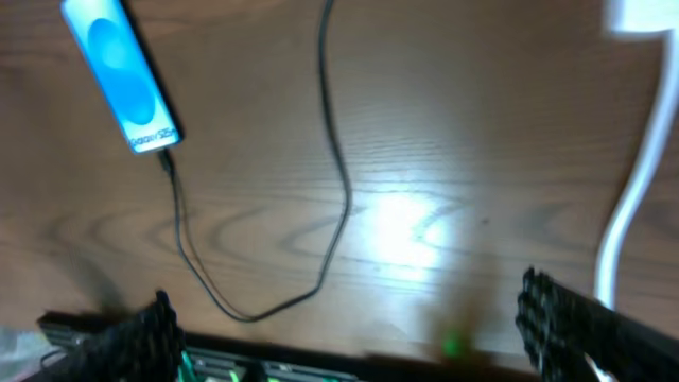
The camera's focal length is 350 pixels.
Query: How far laterally do the gripper fingers have to travel to be aligned with the phone at column 98, row 20, in m? Leave out the unit. Use signs: + is right.
Result: -0.223
Query: Tool tip moves 0.14 m along its heading. Still short of the phone at column 98, row 20 afterwards? Return a boolean.
Result: true
